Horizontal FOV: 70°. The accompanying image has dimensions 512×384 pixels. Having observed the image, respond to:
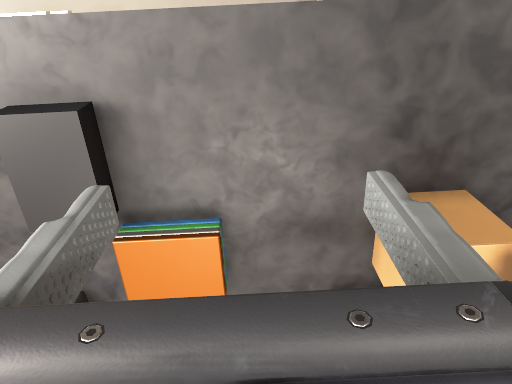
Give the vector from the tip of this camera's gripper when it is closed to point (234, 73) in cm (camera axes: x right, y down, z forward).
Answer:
(-1.8, -14.1, 26.6)

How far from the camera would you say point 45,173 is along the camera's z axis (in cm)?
43.2

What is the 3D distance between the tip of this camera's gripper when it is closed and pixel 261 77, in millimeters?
302

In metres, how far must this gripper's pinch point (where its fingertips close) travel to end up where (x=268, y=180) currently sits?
0.331

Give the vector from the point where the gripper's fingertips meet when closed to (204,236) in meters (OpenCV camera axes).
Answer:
(-0.060, 0.055, 0.313)

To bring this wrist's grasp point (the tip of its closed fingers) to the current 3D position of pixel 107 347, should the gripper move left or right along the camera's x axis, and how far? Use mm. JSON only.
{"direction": "left", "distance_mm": 20}

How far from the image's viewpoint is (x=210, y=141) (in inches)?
18.37

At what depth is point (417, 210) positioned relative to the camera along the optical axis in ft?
0.414

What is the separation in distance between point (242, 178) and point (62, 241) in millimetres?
375

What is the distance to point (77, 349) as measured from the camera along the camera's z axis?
0.216 feet

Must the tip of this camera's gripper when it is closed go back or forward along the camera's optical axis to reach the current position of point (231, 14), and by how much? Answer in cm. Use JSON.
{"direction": "forward", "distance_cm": 23.8}

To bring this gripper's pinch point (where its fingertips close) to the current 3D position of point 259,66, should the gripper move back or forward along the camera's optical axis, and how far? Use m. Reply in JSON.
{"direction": "forward", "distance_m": 0.263}

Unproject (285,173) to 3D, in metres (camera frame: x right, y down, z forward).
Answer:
(0.039, -0.025, 0.490)

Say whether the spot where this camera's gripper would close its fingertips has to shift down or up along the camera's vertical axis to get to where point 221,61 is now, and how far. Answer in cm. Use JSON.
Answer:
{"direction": "up", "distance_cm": 15.3}

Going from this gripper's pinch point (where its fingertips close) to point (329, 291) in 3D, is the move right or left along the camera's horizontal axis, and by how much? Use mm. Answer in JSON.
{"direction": "right", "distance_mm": 22}

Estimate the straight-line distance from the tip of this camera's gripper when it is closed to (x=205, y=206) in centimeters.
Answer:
35.2

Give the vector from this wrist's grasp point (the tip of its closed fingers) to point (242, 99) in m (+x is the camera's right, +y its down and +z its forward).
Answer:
(-0.009, -0.114, 0.280)

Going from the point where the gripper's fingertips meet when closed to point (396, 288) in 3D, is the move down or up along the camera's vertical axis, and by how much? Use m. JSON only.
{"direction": "down", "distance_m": 0.017}

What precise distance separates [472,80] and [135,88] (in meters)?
0.402

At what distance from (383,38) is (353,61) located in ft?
0.130
